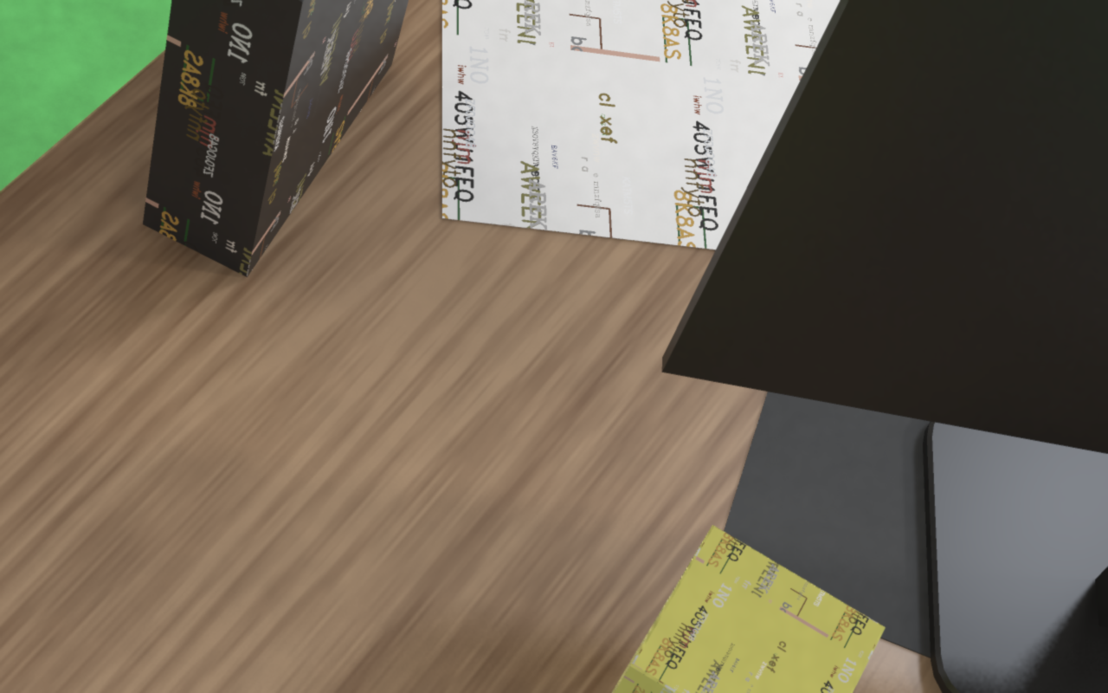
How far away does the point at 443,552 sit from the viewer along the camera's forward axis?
3.300 ft

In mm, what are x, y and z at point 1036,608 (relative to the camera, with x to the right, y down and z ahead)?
(229, 124, 1050)

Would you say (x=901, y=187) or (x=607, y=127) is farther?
(x=607, y=127)

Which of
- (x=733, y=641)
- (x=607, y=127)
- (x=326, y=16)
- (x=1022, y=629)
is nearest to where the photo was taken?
(x=733, y=641)

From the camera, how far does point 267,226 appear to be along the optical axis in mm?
1048

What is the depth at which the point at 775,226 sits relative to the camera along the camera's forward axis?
0.86 m

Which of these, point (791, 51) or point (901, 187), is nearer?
point (901, 187)

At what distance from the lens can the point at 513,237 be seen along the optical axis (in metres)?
1.11

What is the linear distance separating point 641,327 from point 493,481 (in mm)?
122

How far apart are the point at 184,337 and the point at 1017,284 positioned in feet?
1.28

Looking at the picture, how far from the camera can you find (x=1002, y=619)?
104.2 centimetres

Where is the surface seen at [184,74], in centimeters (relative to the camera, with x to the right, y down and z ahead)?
(-16.1, -11.9, 96.6)

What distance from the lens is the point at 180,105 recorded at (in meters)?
0.98

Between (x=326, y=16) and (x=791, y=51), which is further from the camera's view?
(x=791, y=51)

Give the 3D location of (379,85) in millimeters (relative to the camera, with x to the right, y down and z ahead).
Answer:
(-90, -135, 1146)

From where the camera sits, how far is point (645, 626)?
1.01 meters

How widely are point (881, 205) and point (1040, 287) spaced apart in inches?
3.27

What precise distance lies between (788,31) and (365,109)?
0.25 m

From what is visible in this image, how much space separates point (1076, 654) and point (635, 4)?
42.7cm

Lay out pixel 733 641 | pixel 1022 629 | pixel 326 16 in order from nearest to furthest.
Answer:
pixel 733 641, pixel 326 16, pixel 1022 629

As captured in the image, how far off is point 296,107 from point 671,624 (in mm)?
326

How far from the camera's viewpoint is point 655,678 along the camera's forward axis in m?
0.77

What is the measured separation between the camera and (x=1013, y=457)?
1095 mm
